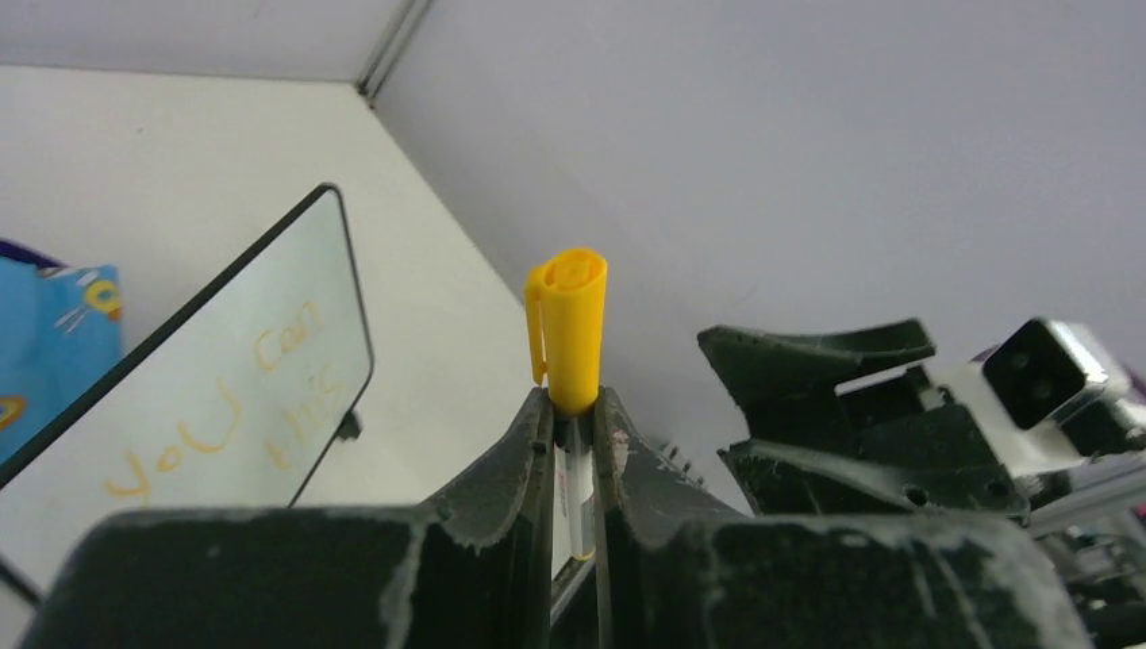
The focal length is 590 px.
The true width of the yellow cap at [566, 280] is 1.5 centimetres.
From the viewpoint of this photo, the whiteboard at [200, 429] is 33.8 centimetres away.
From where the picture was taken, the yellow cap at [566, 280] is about 10.4 centimetres away.
